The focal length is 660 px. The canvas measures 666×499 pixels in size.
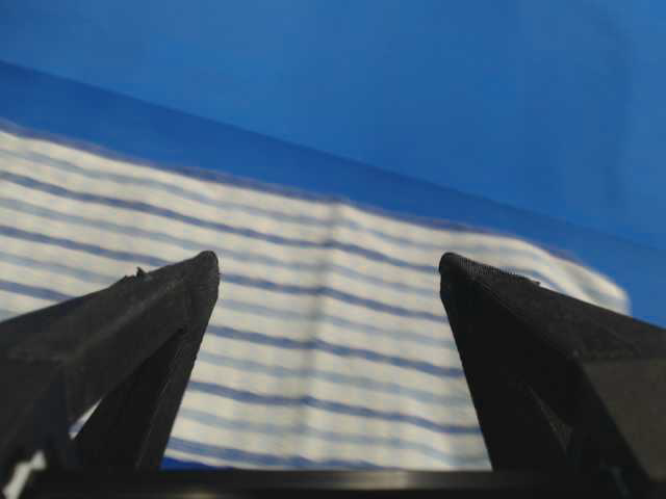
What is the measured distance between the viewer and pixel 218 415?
27.3cm

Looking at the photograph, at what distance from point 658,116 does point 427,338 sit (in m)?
0.24

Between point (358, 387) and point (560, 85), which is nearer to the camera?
point (358, 387)

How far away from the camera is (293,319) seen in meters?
0.30

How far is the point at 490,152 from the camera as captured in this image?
1.254 feet

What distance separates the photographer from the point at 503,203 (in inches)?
14.33

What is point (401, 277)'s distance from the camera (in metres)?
0.32

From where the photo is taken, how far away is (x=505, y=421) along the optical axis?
128 millimetres

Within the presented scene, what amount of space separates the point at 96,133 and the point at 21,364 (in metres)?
0.26

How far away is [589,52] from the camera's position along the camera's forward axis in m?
0.45

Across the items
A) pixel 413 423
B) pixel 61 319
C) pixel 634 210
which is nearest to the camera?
pixel 61 319

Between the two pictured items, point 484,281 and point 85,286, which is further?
point 85,286

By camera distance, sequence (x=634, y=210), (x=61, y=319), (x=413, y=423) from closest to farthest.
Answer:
(x=61, y=319), (x=413, y=423), (x=634, y=210)

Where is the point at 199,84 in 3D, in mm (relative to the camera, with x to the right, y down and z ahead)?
(-67, -88, 363)

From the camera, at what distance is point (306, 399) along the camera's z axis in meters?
0.28

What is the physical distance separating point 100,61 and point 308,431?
22.3 cm

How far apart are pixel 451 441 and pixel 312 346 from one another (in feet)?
0.23

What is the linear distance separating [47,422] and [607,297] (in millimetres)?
312

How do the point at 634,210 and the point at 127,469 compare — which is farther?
the point at 634,210

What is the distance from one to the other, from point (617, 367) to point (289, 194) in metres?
0.26

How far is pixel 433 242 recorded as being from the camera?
33.6cm

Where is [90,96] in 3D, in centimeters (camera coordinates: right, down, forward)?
(-12.0, -7.8, 34.3)

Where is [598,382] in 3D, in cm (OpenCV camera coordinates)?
(3.8, 1.9, 9.0)
